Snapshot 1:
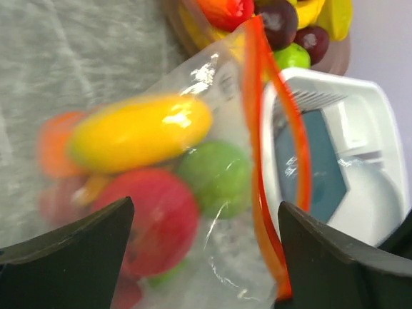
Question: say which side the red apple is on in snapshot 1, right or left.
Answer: right

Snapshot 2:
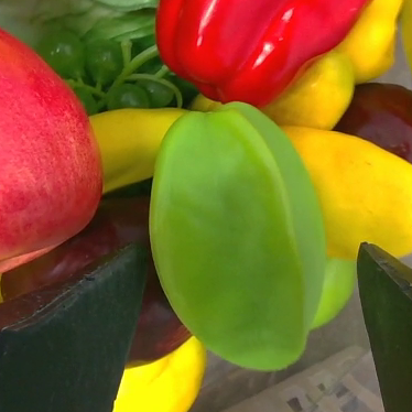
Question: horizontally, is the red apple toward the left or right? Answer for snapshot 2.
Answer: left

